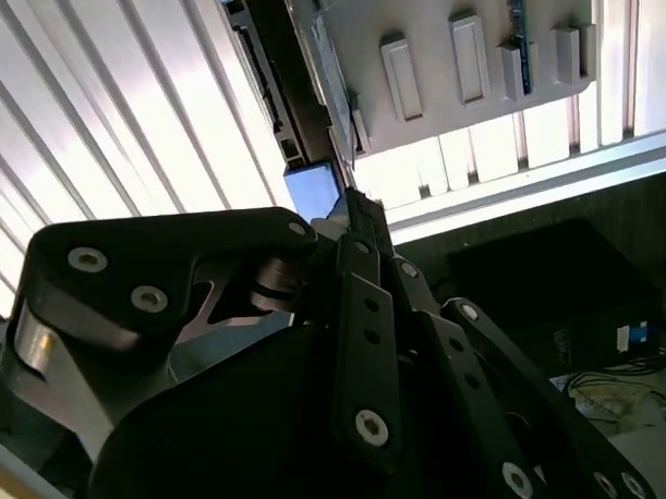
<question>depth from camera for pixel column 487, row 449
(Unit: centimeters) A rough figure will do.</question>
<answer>7 centimeters.</answer>
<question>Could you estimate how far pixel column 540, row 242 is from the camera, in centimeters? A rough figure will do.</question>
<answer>126 centimeters.</answer>
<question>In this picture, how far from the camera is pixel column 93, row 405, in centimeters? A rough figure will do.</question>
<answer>7 centimeters.</answer>
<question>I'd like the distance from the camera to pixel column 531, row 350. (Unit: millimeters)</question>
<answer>1071 millimeters.</answer>
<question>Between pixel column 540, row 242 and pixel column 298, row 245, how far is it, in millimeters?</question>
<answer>1311 millimeters.</answer>
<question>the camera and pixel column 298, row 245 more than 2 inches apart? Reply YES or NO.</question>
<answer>YES.</answer>
